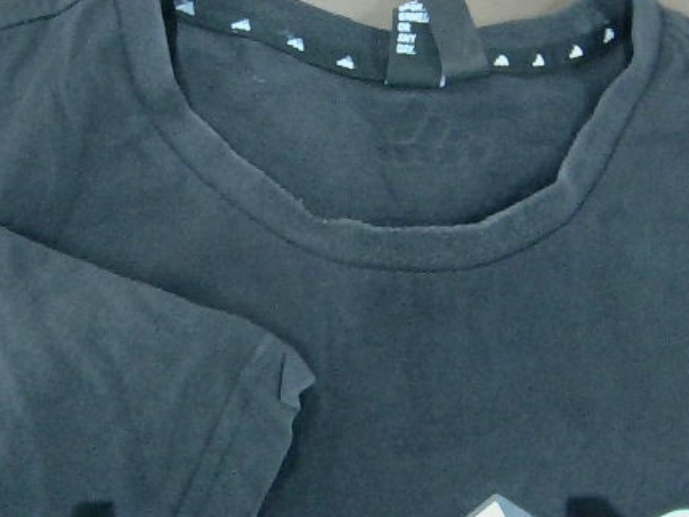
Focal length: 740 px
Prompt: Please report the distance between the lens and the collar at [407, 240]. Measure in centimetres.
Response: about 25.5 cm

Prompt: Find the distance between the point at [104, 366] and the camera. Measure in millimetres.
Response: about 216 mm

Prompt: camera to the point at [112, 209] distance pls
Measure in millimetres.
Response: about 236 mm

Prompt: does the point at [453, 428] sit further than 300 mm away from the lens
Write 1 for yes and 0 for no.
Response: 0

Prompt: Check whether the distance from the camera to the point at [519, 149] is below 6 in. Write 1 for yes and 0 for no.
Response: 0

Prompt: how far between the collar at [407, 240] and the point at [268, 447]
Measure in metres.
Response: about 0.083 m

